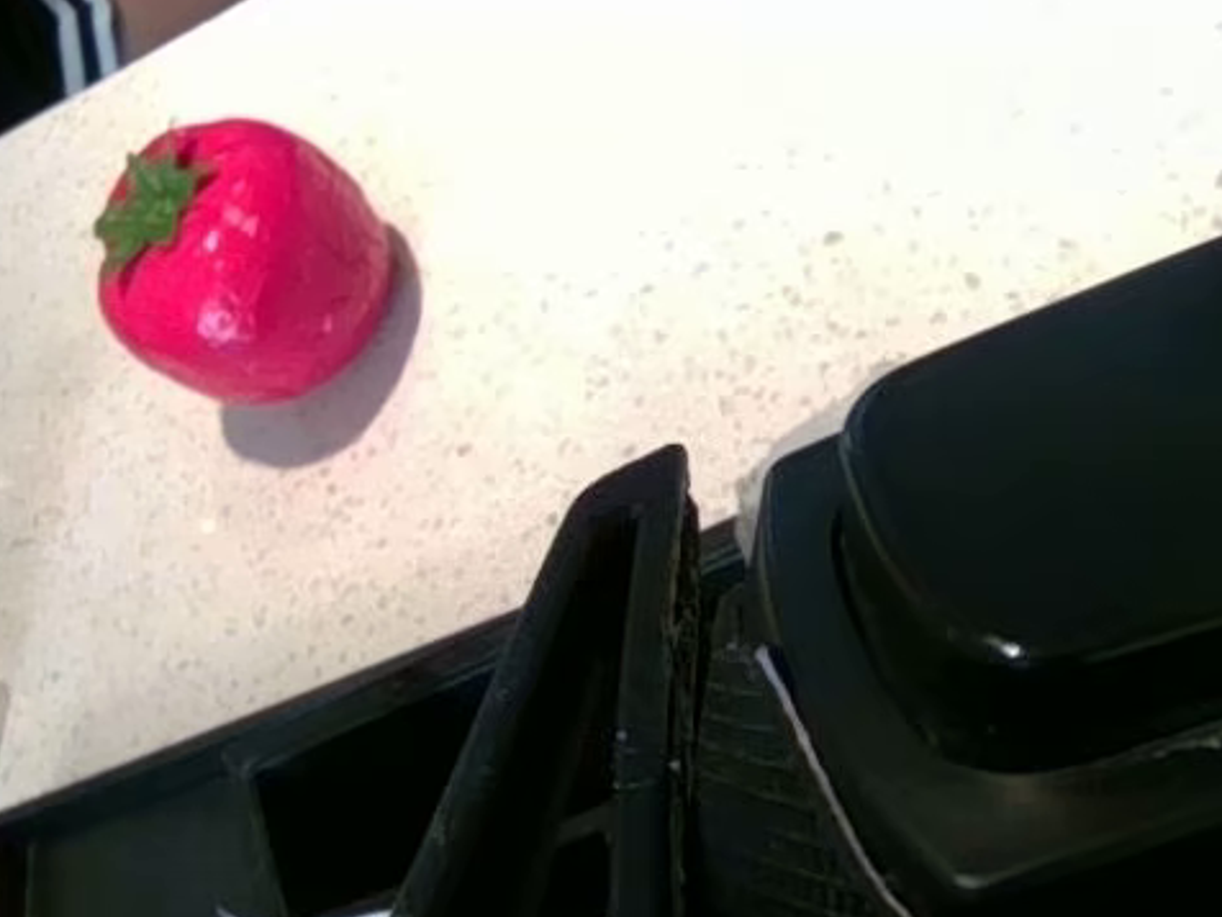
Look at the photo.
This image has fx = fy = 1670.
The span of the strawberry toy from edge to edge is 8 cm.
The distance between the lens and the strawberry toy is 43 cm.
